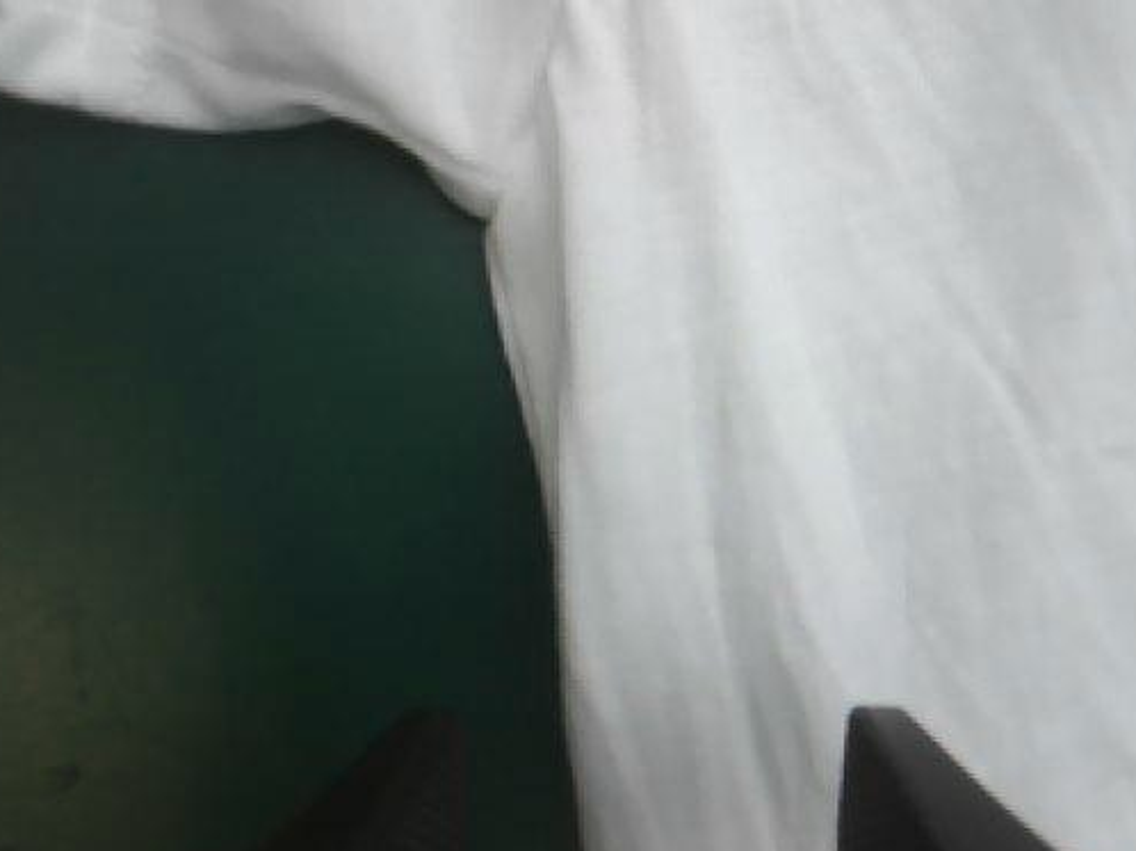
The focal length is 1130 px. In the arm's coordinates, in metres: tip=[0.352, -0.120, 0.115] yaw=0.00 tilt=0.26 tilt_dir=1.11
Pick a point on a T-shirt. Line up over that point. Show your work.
T-shirt: at (945, 331)
Spot straight below the gripper: (633, 697)
Error right in the image ≈ 0.043 m
Error up in the image ≈ 0.047 m
Image right, in the arm's axes = (cos(yaw), sin(yaw)) = (cos(0.00), sin(0.00)) = (1.000, 0.000)
Image up, in the arm's axes = (-sin(yaw), cos(yaw)) = (0.000, 1.000)
Move = error right * image right + error up * image up = 0.043 * (1.000, 0.000) + 0.047 * (0.000, 1.000) = (0.043, 0.047) m
New position = tip + move = (0.352, -0.120) + (0.043, 0.047) = (0.395, -0.073) m
Distance to move = sqrt(0.043^2 + 0.047^2) = 0.064 m
Lined up before the move (within 0.02 m)? 0.064 >= 0.02, so no
